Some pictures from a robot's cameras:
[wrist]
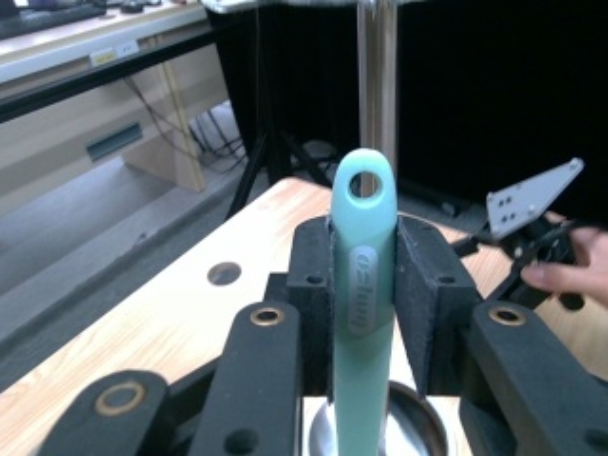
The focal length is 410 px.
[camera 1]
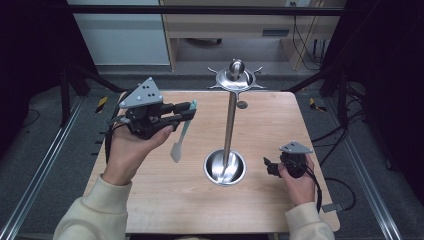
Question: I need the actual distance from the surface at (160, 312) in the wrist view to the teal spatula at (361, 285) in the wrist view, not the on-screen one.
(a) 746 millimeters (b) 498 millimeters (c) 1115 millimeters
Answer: b

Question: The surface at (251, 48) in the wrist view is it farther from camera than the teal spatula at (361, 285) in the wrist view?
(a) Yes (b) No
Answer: a

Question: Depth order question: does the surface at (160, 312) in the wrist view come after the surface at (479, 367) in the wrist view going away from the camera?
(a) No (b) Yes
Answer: b

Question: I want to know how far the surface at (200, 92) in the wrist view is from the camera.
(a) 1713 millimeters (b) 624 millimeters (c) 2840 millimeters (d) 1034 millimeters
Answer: a

